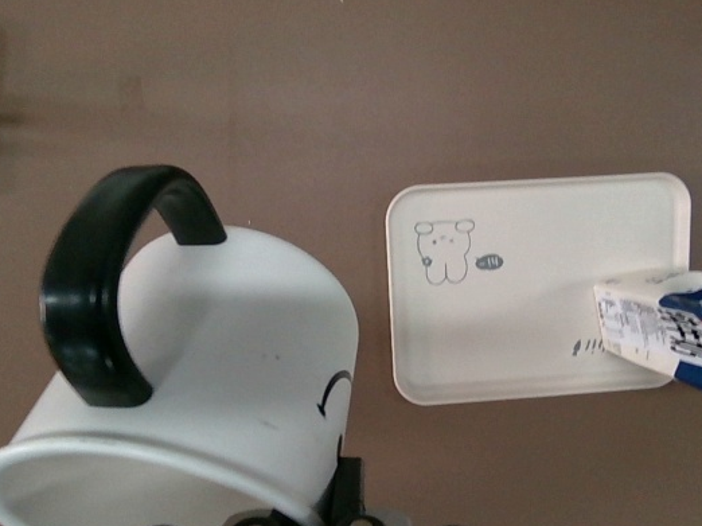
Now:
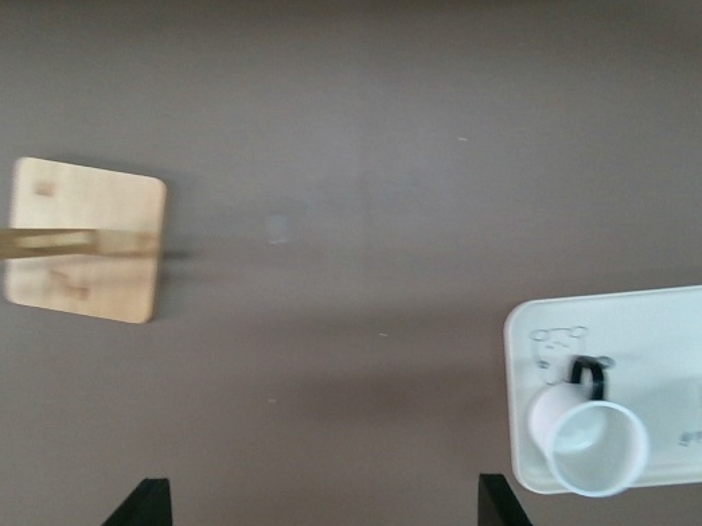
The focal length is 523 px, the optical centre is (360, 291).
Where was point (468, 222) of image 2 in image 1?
[346, 96]
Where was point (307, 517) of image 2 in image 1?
hidden
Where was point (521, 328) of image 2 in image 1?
[403, 220]
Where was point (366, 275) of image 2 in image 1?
[230, 152]
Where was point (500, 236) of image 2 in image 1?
[382, 113]
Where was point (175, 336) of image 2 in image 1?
[5, 217]
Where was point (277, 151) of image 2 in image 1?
[127, 0]
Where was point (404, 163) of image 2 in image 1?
[274, 23]
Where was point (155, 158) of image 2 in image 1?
out of view
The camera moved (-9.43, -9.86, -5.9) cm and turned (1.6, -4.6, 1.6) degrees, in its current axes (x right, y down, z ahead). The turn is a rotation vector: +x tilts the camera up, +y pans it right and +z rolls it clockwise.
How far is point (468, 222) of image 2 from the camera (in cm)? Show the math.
Match in image 1: (346, 96)
Lens distortion: small
With the camera's turn undone = (346, 96) rotated by (-1.6, 4.6, -1.6) degrees = (383, 112)
Parallax in y = 112 - 222 = -110 px
Pixels from centre = 112 - 291 = -179 px
Depth = (focal length * move down - pixels from centre * move ahead) / parallax = (523 * (-9.86) - (-179) * (-5.9)) / (-110) = (-5156.78 - 1056.1) / (-110) = -6212.88 / (-110) = 56.5 cm
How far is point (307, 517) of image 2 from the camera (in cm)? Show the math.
Match in image 1: hidden, so can't triangulate
Estimated depth ≈ 59.8 cm
